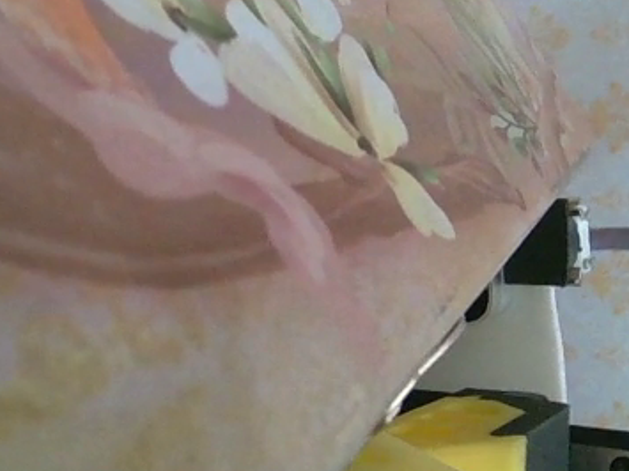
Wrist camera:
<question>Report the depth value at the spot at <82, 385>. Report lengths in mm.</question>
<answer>50 millimeters</answer>
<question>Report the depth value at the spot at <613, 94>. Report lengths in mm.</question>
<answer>611 millimeters</answer>
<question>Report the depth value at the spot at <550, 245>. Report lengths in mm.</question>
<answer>182 millimeters</answer>
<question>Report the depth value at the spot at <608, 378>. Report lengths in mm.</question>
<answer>653 millimeters</answer>
